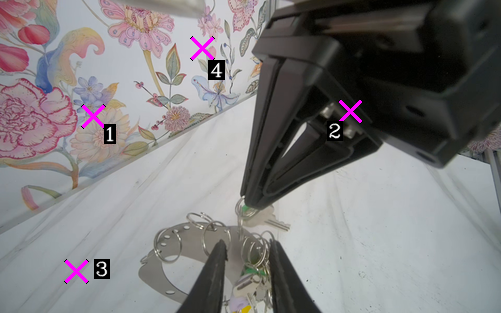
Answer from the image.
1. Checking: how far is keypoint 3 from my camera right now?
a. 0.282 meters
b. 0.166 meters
a
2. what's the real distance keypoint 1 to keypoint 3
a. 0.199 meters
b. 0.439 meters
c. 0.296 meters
c
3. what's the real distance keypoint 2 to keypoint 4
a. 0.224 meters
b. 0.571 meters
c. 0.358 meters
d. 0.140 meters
b
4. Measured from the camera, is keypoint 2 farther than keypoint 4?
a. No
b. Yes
a
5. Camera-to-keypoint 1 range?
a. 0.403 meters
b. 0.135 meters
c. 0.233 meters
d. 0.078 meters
a
